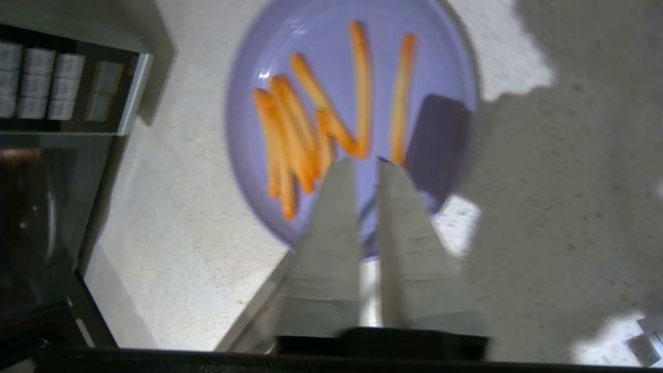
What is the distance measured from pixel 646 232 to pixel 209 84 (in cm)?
34.1

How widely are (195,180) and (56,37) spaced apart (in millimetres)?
165

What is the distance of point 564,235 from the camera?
0.602ft

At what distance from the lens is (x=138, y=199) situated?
0.430 metres

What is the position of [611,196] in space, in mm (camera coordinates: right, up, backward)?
(144, -4, -170)

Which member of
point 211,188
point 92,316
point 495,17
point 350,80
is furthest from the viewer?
point 92,316

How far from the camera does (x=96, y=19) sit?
1.012 feet

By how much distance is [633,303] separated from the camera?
17.2cm

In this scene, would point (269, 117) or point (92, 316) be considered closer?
point (269, 117)

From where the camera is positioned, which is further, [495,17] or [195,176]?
[195,176]

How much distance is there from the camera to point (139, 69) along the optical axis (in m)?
0.329

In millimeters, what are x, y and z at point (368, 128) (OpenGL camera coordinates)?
(24, 42, -235)

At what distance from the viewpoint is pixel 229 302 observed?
1.189 ft

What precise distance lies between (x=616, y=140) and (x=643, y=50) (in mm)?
42

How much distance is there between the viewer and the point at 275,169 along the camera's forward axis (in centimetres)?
27.7

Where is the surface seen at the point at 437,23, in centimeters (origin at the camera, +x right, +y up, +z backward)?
(6.2, 9.8, -19.6)

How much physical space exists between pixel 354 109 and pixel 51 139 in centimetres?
29.3

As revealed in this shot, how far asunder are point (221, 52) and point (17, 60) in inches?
6.05

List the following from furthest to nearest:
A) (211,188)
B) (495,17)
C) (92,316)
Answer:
1. (92,316)
2. (211,188)
3. (495,17)

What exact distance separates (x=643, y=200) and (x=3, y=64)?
0.427m

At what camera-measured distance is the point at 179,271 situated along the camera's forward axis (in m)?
0.408

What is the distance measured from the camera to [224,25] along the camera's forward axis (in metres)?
0.297

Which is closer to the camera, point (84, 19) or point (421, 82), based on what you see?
point (421, 82)
